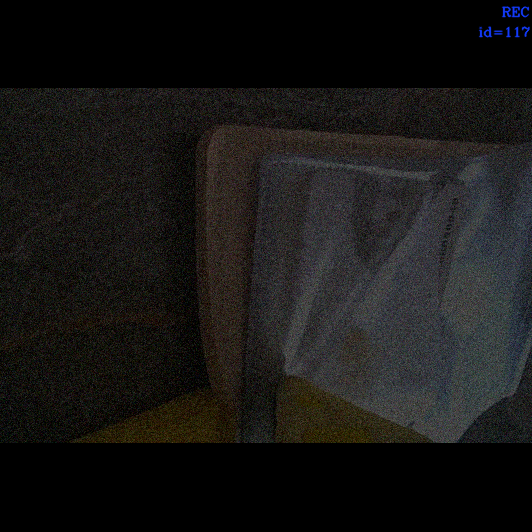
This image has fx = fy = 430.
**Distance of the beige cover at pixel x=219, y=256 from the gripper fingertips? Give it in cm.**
3.5 centimetres

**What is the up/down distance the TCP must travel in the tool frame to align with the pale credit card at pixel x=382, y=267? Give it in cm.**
up by 2.3 centimetres

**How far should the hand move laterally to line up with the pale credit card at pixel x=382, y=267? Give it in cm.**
right by 3.1 centimetres

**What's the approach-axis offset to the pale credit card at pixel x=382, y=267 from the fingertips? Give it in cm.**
2.1 centimetres

